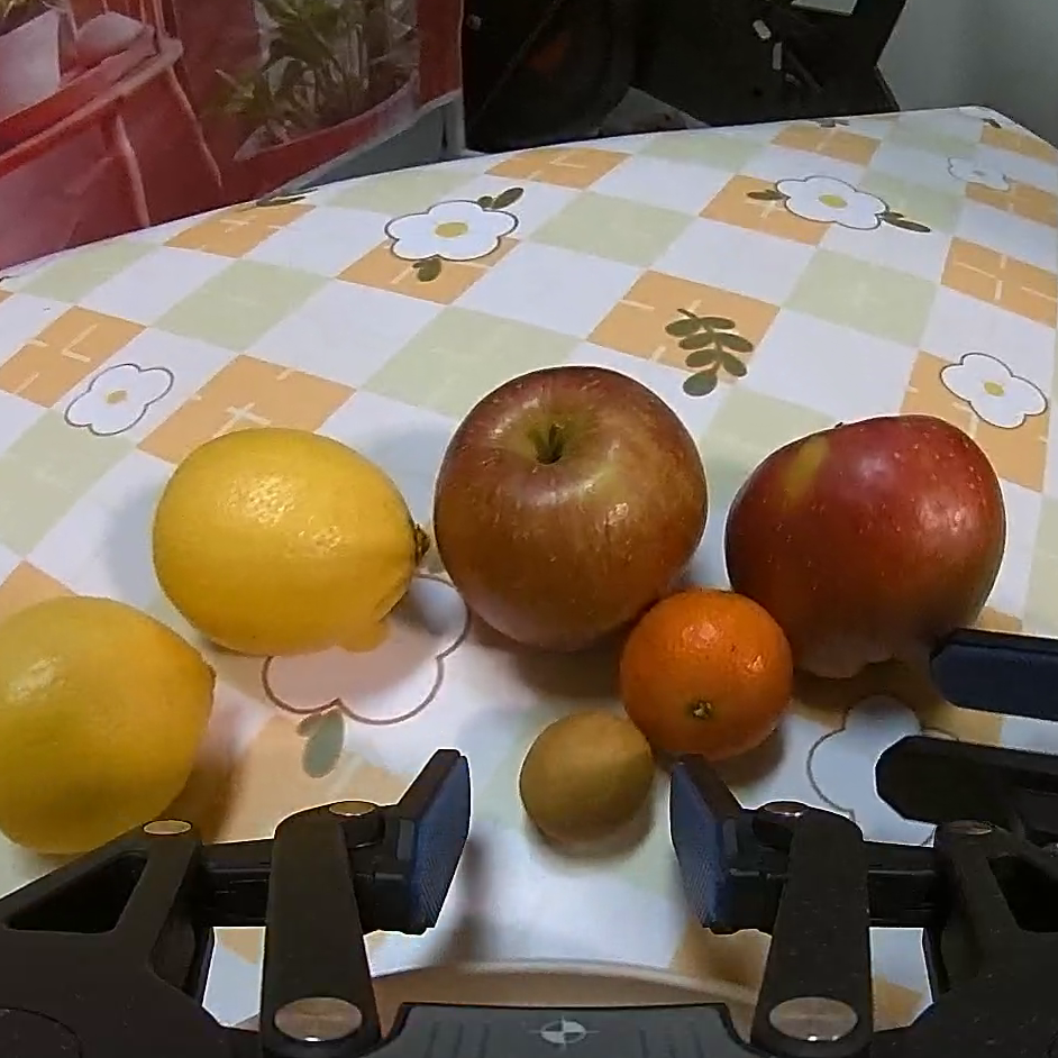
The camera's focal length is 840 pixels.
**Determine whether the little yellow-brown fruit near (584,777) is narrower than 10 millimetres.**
no

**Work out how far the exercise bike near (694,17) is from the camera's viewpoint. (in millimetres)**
993 millimetres

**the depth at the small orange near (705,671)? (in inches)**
6.7 inches

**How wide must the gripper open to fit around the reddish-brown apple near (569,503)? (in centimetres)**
6.2 centimetres

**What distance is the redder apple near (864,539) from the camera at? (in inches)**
6.7 inches

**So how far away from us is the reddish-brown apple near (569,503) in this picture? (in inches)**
6.7 inches

